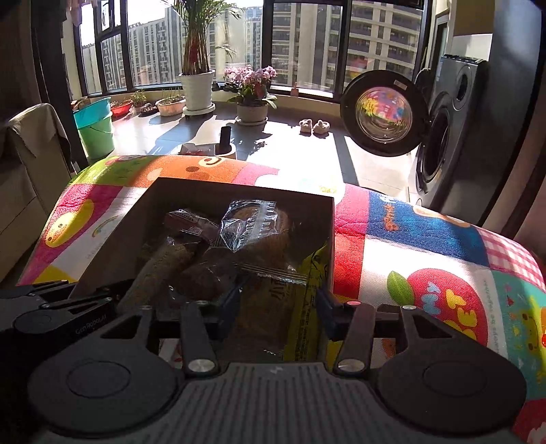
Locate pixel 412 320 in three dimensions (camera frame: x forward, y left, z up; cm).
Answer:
(7.5, -4.7, -3.1)

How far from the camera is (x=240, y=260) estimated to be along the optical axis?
0.198 metres

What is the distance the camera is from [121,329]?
7.2cm

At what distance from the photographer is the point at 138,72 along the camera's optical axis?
2455 mm

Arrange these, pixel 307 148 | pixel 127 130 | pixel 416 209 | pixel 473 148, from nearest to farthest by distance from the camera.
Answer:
pixel 416 209, pixel 473 148, pixel 307 148, pixel 127 130

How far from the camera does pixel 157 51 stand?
2211 mm

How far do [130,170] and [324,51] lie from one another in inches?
82.47

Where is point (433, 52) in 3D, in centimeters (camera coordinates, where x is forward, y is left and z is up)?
(120.8, -109.7, 125.2)

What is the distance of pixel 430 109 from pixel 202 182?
1350 mm

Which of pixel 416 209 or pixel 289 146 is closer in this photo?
pixel 416 209

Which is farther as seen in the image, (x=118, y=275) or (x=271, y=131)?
(x=271, y=131)

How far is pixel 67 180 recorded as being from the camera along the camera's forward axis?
0.967 m

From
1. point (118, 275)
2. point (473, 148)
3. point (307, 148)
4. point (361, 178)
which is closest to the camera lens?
point (118, 275)

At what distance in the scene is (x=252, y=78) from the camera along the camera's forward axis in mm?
1709

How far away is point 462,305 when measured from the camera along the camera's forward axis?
22.7 cm

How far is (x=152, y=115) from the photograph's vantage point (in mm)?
2244

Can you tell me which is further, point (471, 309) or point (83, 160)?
point (83, 160)

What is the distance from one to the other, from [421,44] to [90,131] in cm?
265.5

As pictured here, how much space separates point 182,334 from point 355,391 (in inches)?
2.07

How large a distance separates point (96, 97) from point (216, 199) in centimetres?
412.1

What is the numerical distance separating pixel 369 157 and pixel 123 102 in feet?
9.561

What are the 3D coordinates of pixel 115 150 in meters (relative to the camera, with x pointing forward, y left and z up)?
(1.702, 1.320, 0.654)
